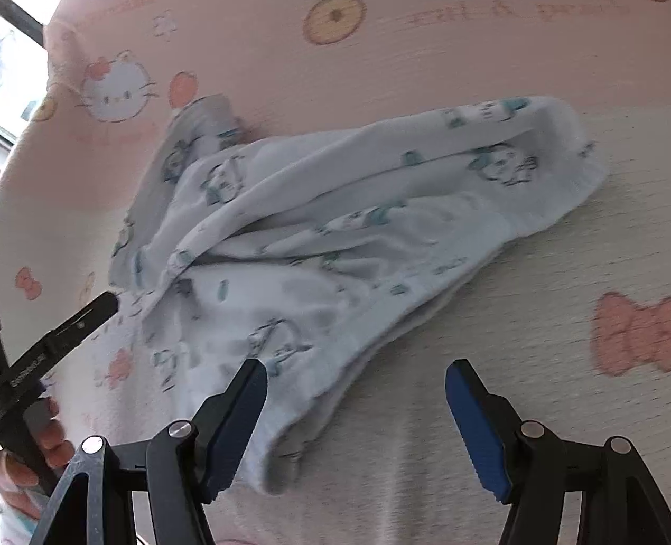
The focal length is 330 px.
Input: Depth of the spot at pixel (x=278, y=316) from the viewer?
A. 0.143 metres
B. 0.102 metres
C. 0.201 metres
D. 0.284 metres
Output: A. 0.143 metres
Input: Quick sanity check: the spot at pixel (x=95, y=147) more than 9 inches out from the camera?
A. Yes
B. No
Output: A. Yes
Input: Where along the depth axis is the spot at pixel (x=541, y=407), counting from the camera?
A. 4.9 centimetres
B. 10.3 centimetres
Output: B. 10.3 centimetres
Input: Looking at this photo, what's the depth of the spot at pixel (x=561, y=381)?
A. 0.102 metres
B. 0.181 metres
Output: A. 0.102 metres
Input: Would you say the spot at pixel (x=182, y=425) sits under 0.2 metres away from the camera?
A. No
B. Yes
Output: B. Yes
